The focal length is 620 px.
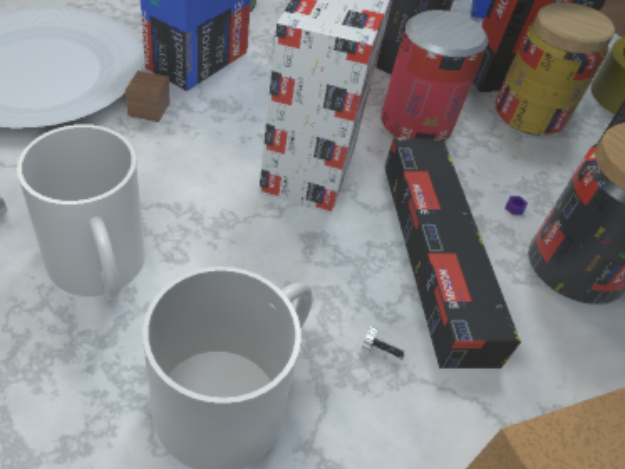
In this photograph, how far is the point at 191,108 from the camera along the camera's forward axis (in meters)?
0.636

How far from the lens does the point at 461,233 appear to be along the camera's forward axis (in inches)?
20.32

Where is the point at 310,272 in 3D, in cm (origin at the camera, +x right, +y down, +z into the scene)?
(-0.3, 3.1, 51.7)

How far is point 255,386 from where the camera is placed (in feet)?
1.435

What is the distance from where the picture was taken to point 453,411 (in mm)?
454

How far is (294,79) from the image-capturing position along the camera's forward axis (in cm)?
46.9

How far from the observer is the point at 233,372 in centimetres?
44.2

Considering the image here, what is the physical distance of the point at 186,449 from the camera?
37.7 cm

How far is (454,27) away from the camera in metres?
0.585

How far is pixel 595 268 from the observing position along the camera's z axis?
0.500m
